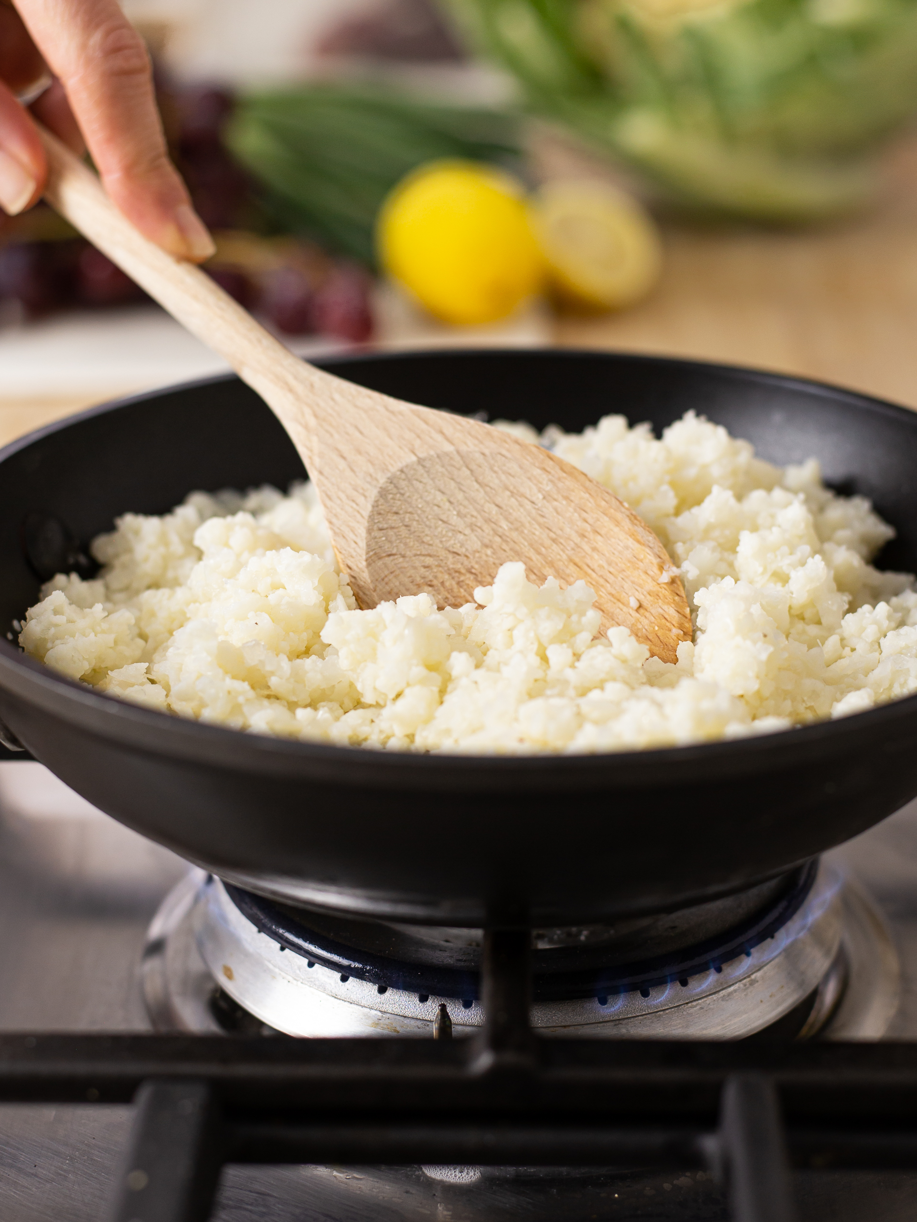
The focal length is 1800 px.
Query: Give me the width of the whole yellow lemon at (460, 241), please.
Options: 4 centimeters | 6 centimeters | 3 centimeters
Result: 6 centimeters
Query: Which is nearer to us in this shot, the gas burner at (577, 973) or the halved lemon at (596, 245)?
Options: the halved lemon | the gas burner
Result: the gas burner
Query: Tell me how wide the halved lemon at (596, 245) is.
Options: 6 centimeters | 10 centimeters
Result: 6 centimeters
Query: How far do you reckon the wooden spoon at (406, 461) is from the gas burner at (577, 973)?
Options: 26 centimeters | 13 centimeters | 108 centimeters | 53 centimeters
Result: 13 centimeters
